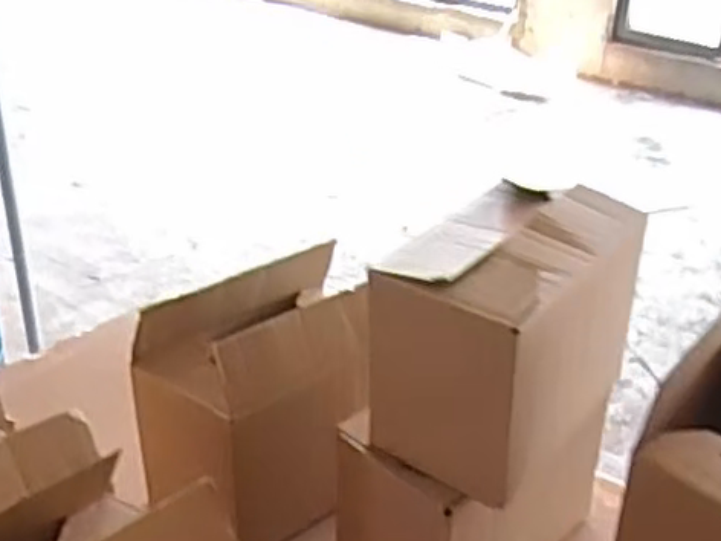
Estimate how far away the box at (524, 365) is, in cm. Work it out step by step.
Opposite edges: (497, 188), (497, 507)
Physical span: about 25.5 cm
Apparent span = 507 - 188 = 319 px
Focal length: about 960 px
Distance = focal length * physical span / apparent span = 960 * 25.5 / 319 = 76.7 cm
